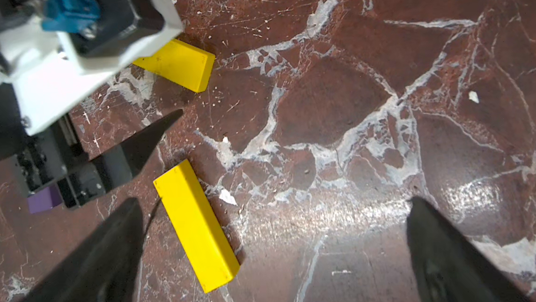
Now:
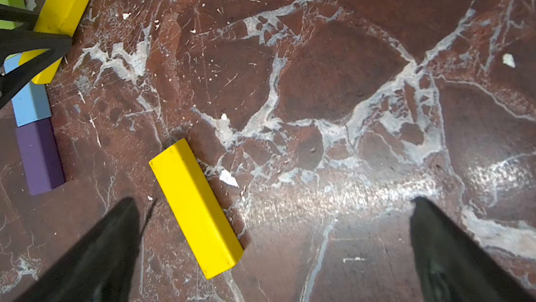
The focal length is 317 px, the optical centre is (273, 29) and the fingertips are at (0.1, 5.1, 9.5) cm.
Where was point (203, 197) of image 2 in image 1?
[203, 214]
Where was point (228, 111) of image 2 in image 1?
[229, 135]
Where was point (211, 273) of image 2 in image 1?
[209, 287]
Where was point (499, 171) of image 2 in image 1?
[466, 192]
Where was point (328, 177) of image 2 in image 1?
[320, 196]
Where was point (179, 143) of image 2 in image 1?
[182, 164]
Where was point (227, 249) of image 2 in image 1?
[225, 263]
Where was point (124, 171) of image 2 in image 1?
[126, 190]
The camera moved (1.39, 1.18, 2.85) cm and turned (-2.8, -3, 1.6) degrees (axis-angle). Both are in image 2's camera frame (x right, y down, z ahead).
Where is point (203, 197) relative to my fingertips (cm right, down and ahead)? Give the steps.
Match in image 1: (203, 214)
Lens distortion: small
Without the rotation = (203, 214) rotated by (2.8, 3, -1.6) degrees = (227, 194)
Disparity in x = 227 − 203 = 24 px
Pixels from centre = 227 − 273 = -46 px
Depth = (focal length × move right − pixels from centre × move ahead) ÷ disparity = (317 × 1.39 − (-46) × 2.85) ÷ 24 = (440.63 − (-131.1)) ÷ 24 = 571.73 ÷ 24 = 23.8 cm
Right of the camera ≈ -5.3 cm
Down from the camera ≈ 11.8 cm
Offset = (right, down, depth) − fingertips = (-5.3, 11.8, 23.8) − (0.1, 5.1, 9.5) = (-5.4, 6.7, 14.3) cm
Between the fingers? no
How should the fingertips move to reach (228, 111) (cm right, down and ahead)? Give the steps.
Match in image 1: (229, 135)
Lens distortion: small
Without the rotation = (229, 135) rotated by (2.8, 3, -1.6) degrees = (249, 118)
Disparity in x = 249 − 228 = 21 px
Pixels from centre = 249 − 273 = -24 px
Depth = (focal length × move right − pixels from centre × move ahead) ÷ disparity = (317 × 1.39 − (-24) × 2.85) ÷ 21 = (440.63 − (-68.4)) ÷ 21 = 509.03 ÷ 21 = 24.2 cm
Right of the camera ≈ -3.4 cm
Down from the camera ≈ 5.9 cm
Offset = (right, down, depth) − fingertips = (-3.4, 5.9, 24.2) − (0.1, 5.1, 9.5) = (-3.5, 0.8, 14.7) cm
Between the fingers? no
